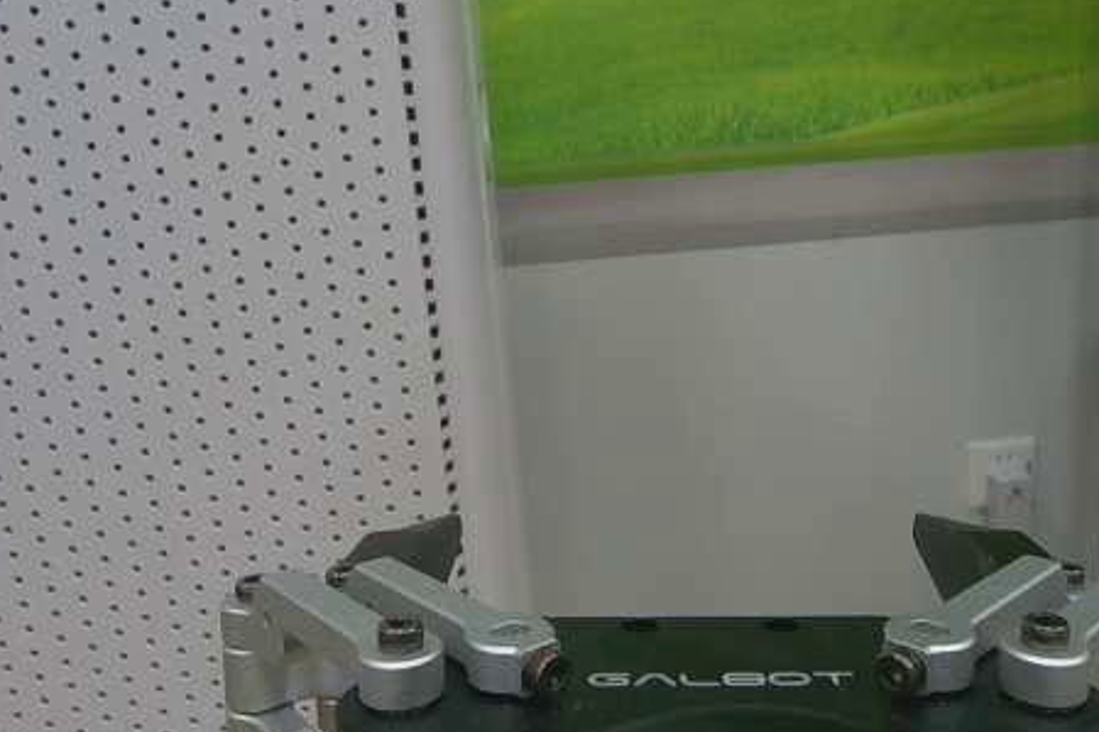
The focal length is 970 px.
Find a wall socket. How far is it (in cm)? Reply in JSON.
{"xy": [1004, 463], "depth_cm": 113.9}
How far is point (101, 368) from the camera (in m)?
0.547
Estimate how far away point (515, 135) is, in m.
1.021
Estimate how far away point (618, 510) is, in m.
1.122
